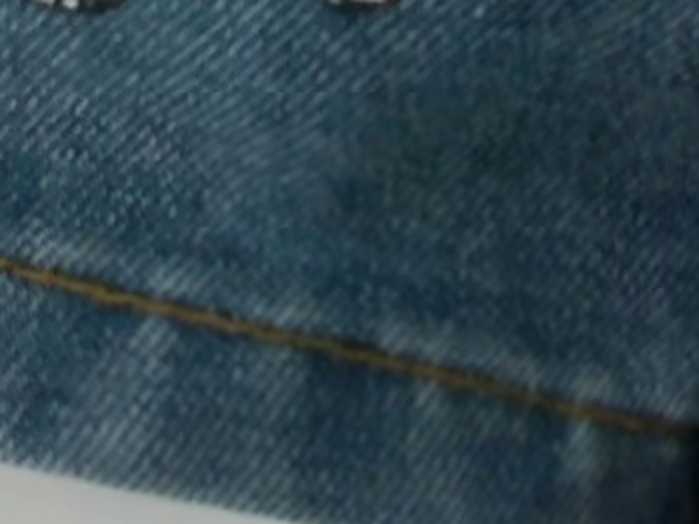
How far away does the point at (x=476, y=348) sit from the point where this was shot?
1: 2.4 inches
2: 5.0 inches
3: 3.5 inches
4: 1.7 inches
2
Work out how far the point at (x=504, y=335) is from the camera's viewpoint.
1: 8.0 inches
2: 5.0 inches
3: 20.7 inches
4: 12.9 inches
2
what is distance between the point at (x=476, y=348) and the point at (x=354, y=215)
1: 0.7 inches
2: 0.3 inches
1
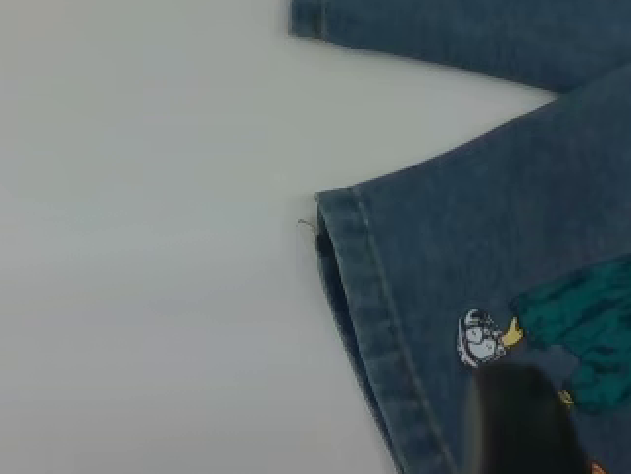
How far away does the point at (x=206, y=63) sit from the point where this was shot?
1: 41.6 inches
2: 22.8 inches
2
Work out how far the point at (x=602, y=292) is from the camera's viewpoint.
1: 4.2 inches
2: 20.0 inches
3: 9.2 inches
2
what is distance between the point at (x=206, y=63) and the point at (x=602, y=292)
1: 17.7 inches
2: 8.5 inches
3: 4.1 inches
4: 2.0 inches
2
